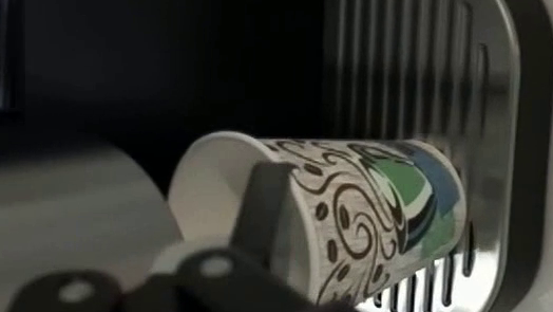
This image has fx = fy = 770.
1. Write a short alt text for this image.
A paper cup with a swirl design tipped on its side by a slotted metal tray.
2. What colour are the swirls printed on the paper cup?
The swirls are dark brown.
3. What is the distance between the camera and the cup located at (378, 207)? A rough figure will do.
The depth is 30 cm.
4. What is the direct line distance between point (249, 272) and point (359, 268)? A rough figure will do.
~18 cm
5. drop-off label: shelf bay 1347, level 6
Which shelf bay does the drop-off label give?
The label gives shelf bay 1347.
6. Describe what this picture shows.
A patterned paper cup lies on its side against a slotted metal surface, with dark gripper parts in the foreground and a dark area behind.
